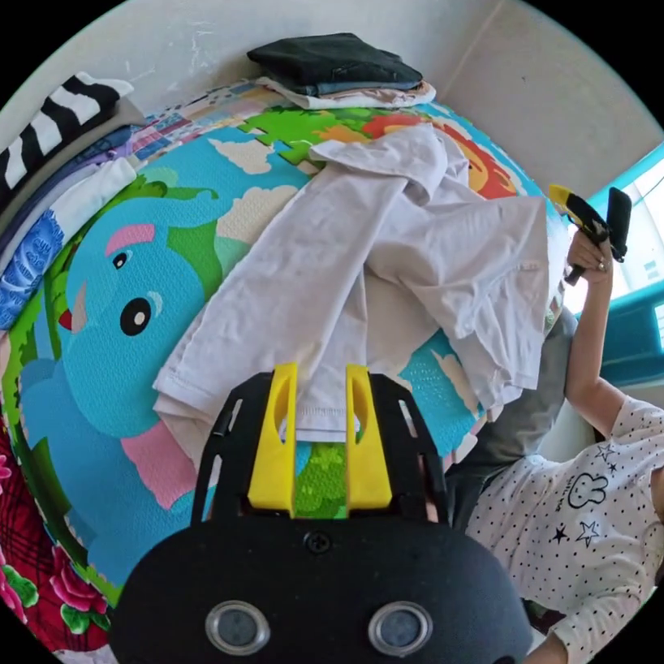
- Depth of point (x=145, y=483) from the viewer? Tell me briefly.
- The photo places point (x=145, y=483) at a depth of 0.173 m.
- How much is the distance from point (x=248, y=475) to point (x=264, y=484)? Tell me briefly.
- Going straight from point (x=248, y=475) to point (x=264, y=484) covers 0.006 m.
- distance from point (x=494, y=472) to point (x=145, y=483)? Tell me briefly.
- Point (x=494, y=472) and point (x=145, y=483) sit about 0.728 m from each other.
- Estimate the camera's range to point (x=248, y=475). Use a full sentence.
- From the viewpoint of this photo, point (x=248, y=475) is 0.060 m away.
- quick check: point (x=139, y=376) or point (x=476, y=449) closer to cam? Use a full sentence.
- Comparing point (x=139, y=376) and point (x=476, y=449), the smaller distance from the camera belongs to point (x=139, y=376).
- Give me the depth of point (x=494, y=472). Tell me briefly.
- Point (x=494, y=472) appears at a camera distance of 0.432 m.
